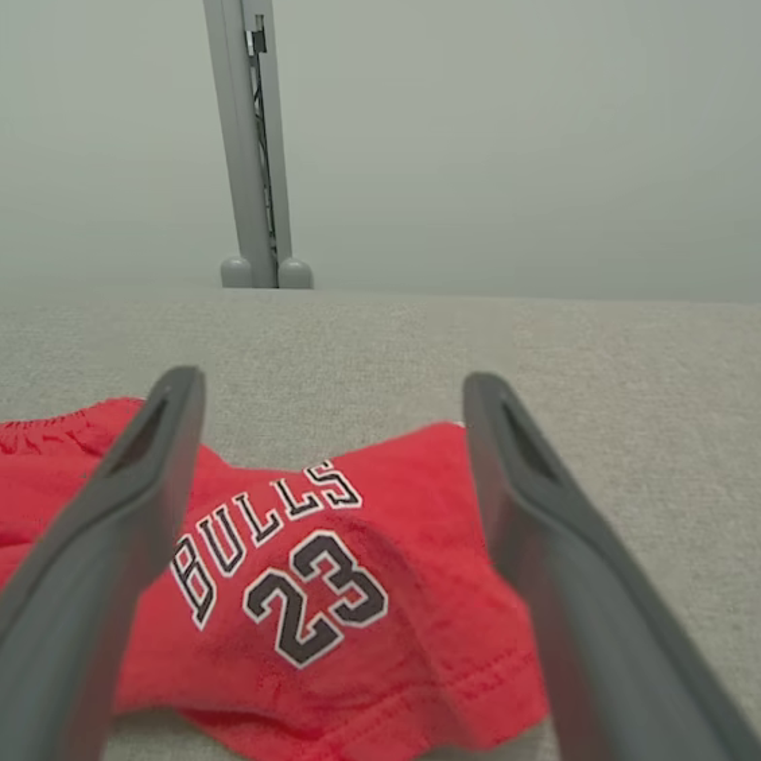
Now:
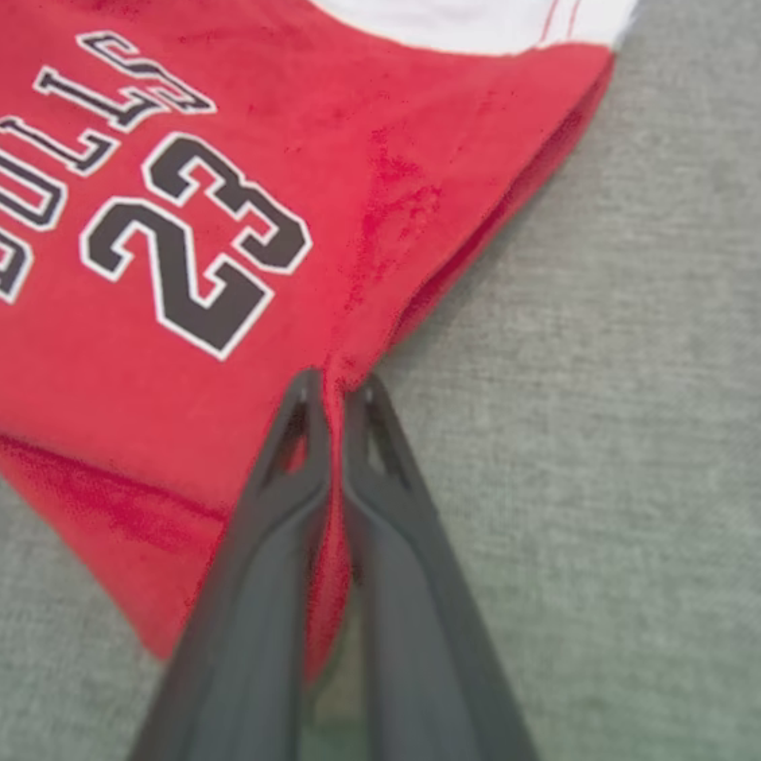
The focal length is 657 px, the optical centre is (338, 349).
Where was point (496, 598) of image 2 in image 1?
out of view
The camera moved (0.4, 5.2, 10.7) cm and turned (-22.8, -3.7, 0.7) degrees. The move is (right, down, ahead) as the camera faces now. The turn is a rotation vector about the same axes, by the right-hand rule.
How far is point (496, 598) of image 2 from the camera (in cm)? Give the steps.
Same point in image 1: out of view, so can't triangulate
Depth by eye ≈ 8.9 cm
